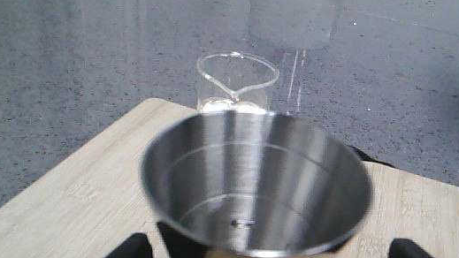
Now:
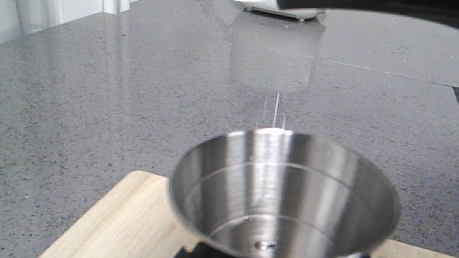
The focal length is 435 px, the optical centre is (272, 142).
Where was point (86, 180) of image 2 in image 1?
[101, 107]
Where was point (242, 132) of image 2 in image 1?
moved
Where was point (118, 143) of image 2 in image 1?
[135, 75]
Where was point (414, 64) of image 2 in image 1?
[443, 17]
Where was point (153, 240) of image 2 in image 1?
hidden
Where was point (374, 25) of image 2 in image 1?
out of view
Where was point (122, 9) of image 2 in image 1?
out of view
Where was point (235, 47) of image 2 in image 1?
out of view
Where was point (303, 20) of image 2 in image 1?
out of view
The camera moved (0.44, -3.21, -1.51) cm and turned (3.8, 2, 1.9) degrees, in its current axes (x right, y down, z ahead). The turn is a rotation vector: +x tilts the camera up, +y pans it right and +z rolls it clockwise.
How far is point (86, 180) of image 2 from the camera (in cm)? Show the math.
Match in image 1: (101, 107)
Lens distortion: small
Corrected for the turn = (101, 107) rotated by (-3.8, -2, -1.9) degrees = (83, 142)
Disparity in y = 142 - 180 = -38 px
Pixels from centre = 142 - 142 = 0 px
Depth = (focal length · move down - pixels from centre · move ahead) / disparity = (435 · (-3.21) - 0 · (-1.51)) / (-38) = (-1396.35 - 0) / (-38) = -1396.35 / (-38) = 36.7 cm
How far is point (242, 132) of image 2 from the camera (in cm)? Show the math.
Match in image 1: it moved, so can't triangulate
Estimated depth ≈ 10.8 cm
